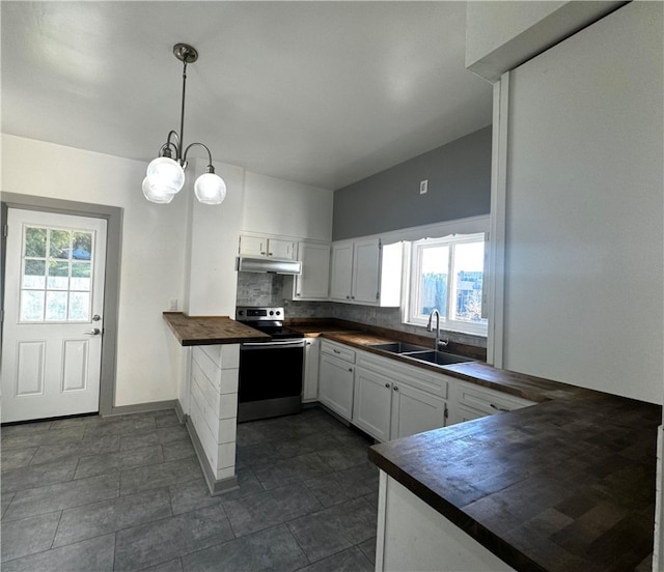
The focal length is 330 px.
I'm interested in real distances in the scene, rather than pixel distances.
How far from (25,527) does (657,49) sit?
3.12 meters

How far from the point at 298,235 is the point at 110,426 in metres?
2.75

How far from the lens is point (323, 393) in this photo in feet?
11.9

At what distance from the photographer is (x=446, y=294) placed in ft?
9.86

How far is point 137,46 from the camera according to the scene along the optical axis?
5.68 ft

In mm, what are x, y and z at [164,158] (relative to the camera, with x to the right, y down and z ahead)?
(-867, -663, 1685)

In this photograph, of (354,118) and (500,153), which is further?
(354,118)

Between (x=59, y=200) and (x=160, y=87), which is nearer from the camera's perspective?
(x=160, y=87)

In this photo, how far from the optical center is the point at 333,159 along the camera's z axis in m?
3.23

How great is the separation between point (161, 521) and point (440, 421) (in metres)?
1.81

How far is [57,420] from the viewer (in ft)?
10.3

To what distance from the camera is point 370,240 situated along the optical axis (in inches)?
139

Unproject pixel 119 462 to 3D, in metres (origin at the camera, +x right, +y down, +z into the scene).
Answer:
(-1.62, 1.35, 2.48)

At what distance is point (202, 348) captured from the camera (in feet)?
8.65

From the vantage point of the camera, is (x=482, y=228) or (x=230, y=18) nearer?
(x=230, y=18)

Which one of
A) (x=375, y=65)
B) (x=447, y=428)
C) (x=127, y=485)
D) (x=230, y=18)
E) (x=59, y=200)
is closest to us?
(x=447, y=428)

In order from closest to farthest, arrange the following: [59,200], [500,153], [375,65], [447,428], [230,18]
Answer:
[500,153]
[447,428]
[230,18]
[375,65]
[59,200]

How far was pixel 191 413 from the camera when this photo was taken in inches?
119

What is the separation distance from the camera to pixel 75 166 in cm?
314

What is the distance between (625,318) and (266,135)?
2747 millimetres

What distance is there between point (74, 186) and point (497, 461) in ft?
13.1

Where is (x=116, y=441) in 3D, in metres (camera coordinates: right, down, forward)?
(-1.85, 1.34, 2.79)

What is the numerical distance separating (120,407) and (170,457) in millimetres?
1170
